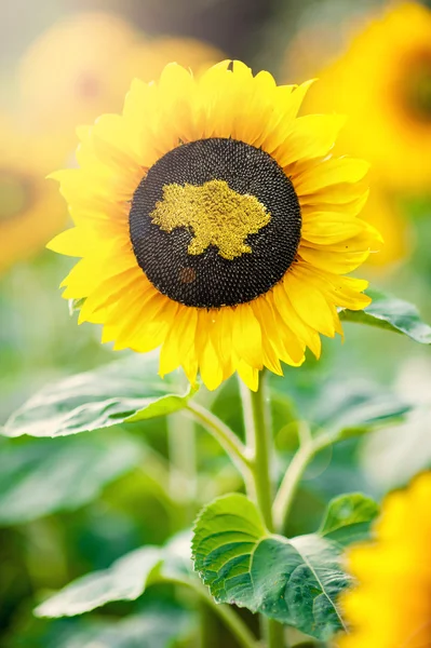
Do you know how wide the sunflower center located at (214, 223) is? Answer in centimeters. 10.0 centimeters wide.
At what distance from the camera does the green leaf located at (122, 579) appear? Answer in centimeters. Its depth is about 83.1 centimeters.
